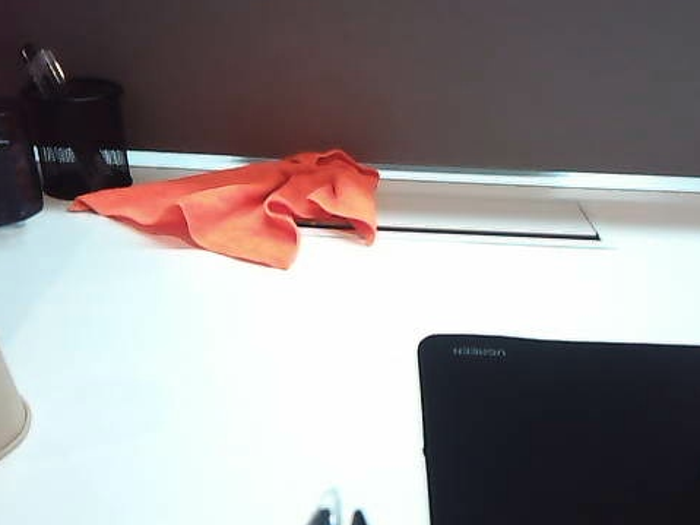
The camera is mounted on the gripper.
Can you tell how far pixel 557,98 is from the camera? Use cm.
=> 67.8
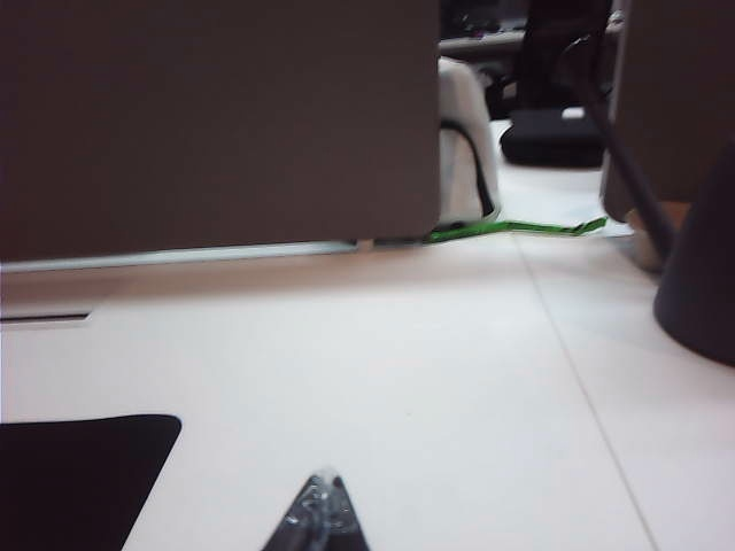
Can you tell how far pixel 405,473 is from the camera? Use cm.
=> 37.6
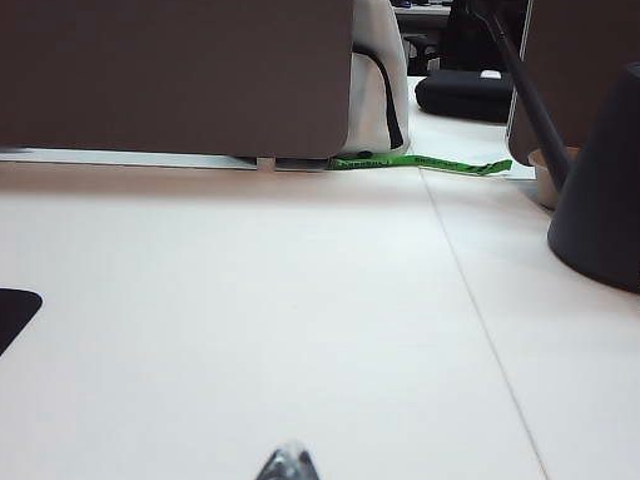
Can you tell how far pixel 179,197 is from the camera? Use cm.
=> 64.0
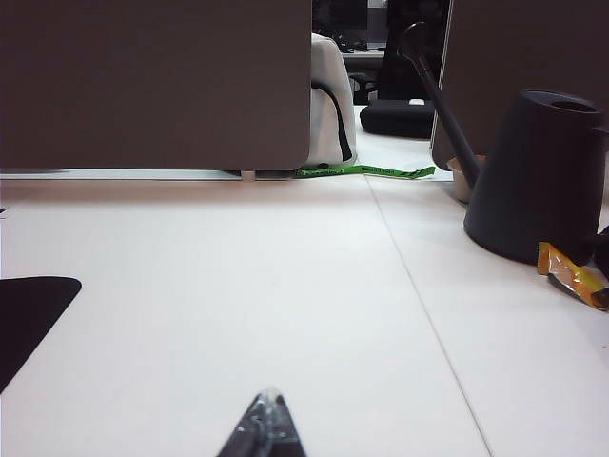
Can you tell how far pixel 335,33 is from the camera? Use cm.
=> 359.1
